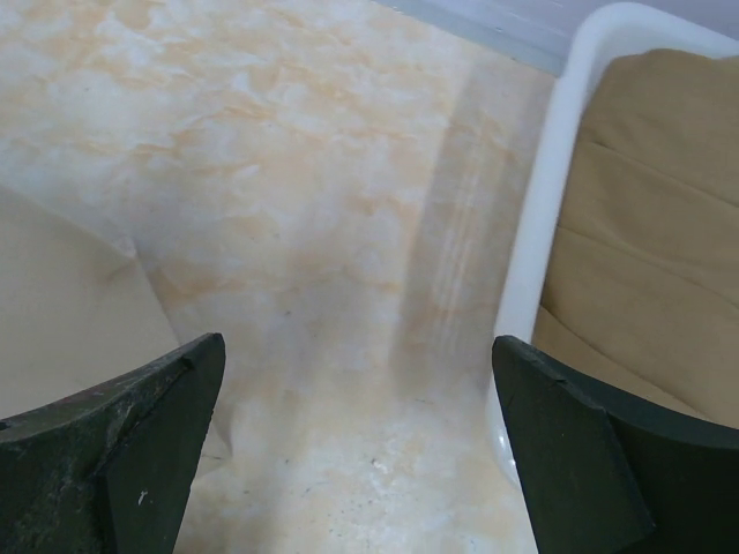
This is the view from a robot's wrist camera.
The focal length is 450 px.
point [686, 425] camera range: 3 inches.
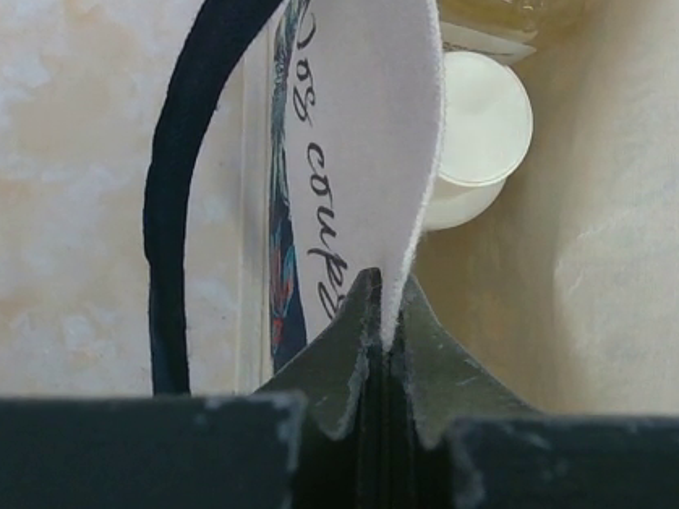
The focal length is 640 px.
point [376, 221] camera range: 5 inches.
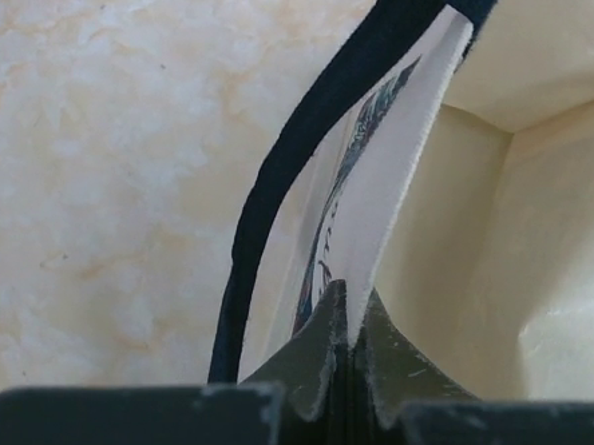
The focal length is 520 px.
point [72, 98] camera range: 14 inches.
